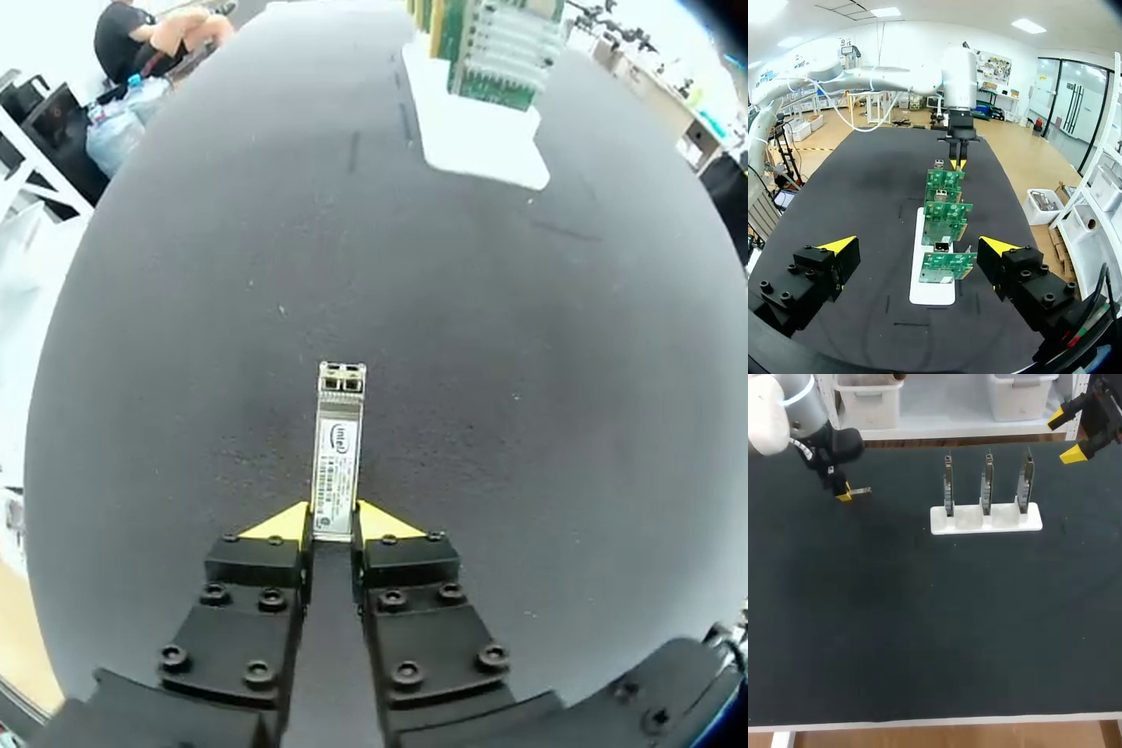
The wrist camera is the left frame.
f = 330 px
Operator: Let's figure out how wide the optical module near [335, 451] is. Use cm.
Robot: 1.4 cm
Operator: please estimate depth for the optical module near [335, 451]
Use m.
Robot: 0.102 m
